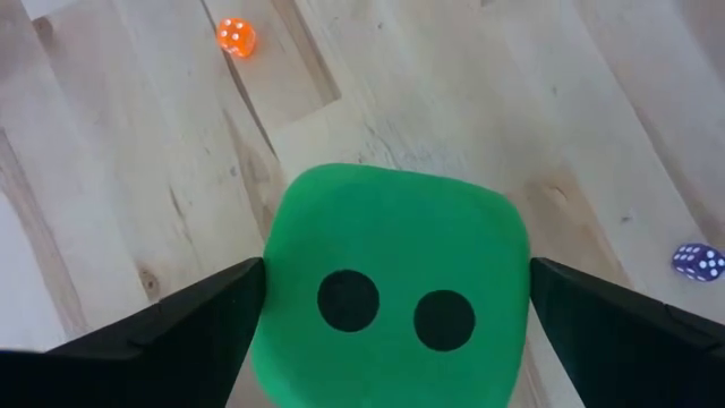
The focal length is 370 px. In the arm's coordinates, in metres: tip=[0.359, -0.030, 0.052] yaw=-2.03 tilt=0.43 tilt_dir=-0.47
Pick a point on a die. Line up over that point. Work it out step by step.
Die: at (397, 285)
Where the gripper would land: (399, 271)
Error right in the picture: about -0.002 m
Error up in the picture: about -0.003 m
Picture right, in the arm's axes = (cos(yaw), sin(yaw)) = (cos(-2.03), sin(-2.03)) = (-0.443, -0.896)
Picture up, in the arm's axes = (-sin(yaw), cos(yaw)) = (0.896, -0.443)
Move = error right * picture right + error up * picture up = -0.002 * (-0.443, -0.896) + (-0.003) * (0.896, -0.443) = (-0.002, 0.003) m
New position = tip + move = (0.359, -0.030) + (-0.002, 0.003) = (0.357, -0.027) m
Distance to move = sqrt((-0.002)^2 + 0.003^2) = 0.004 m
Already lined up (within 0.02 m)? 0.004 < 0.02, so yes
